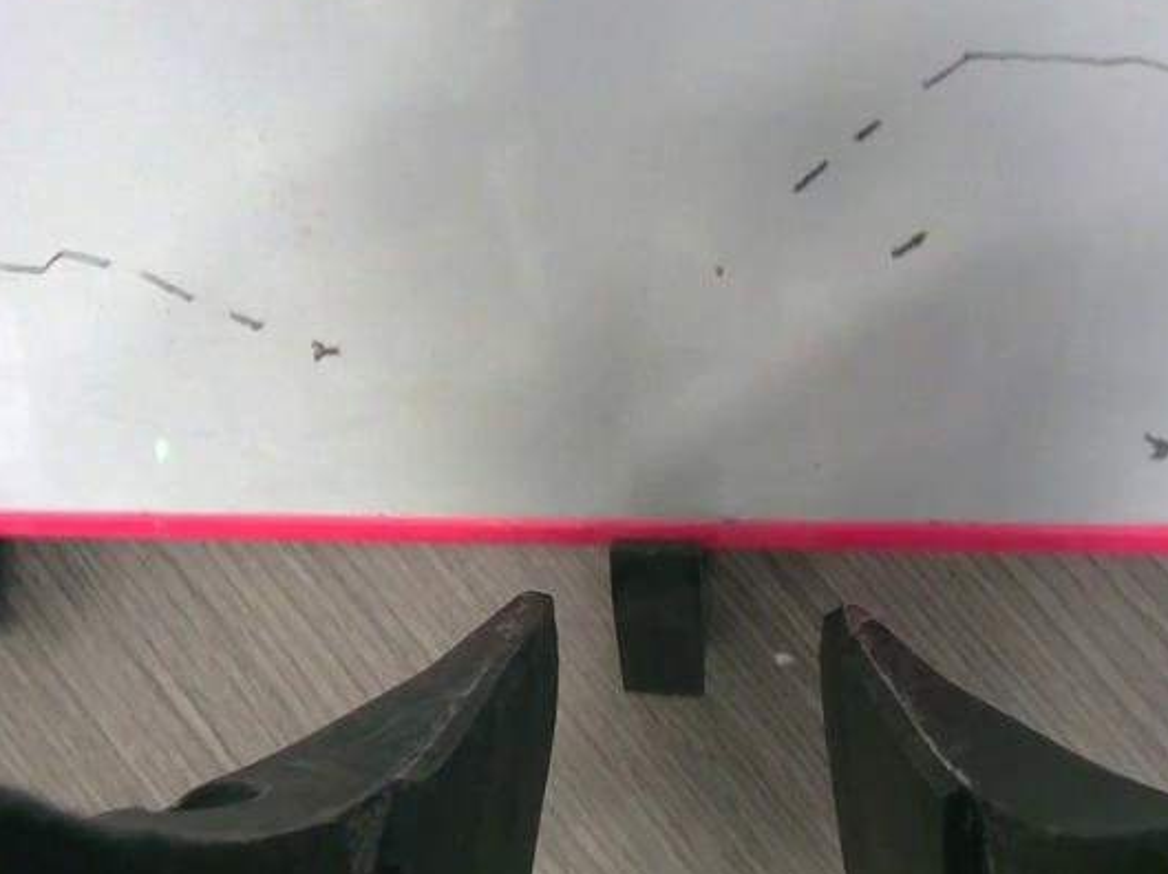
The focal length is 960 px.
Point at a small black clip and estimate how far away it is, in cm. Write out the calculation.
Location: (659, 645)
Opposite edges: (614, 619), (705, 619)
Apparent span = 705 - 614 = 91 px
Actual span ≈ 1.4 cm
Distance = focal length × actual span / apparent span = 960 × 1.4 / 91 = 14.8 cm
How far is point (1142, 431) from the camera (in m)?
0.12
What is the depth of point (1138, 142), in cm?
9.2
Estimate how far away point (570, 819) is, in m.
0.17
